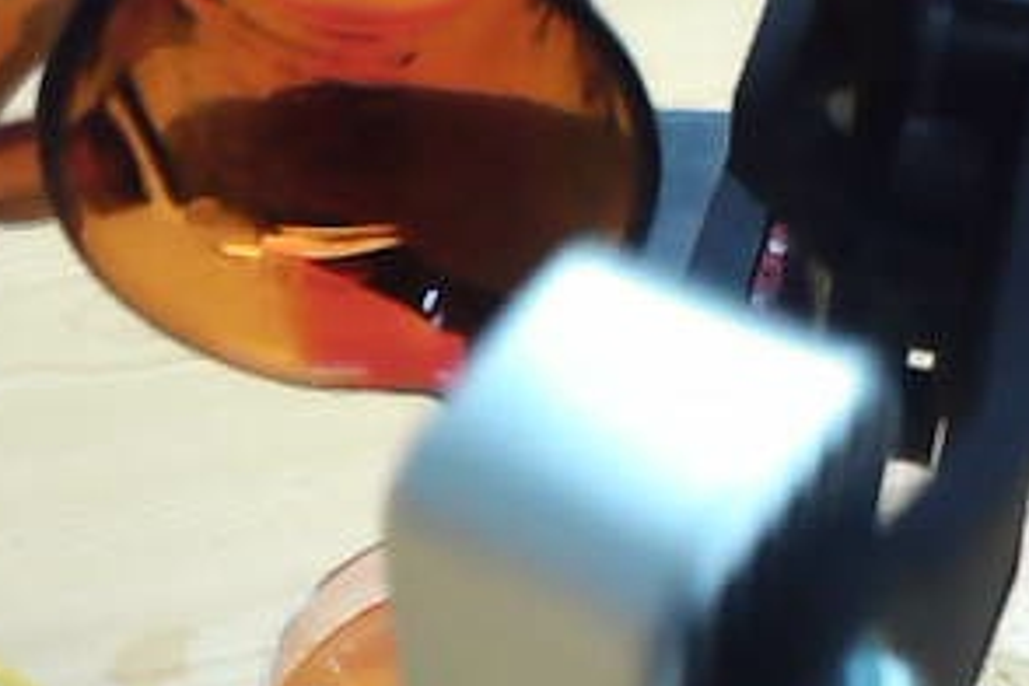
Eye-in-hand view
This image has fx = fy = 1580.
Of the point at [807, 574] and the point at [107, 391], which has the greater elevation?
The point at [807, 574]
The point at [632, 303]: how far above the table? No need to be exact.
Approx. 32 cm
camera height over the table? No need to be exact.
Approx. 38 cm
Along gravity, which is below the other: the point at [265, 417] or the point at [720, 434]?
The point at [265, 417]
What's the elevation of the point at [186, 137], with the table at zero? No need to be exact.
Approx. 28 cm
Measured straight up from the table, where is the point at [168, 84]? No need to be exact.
Approx. 29 cm
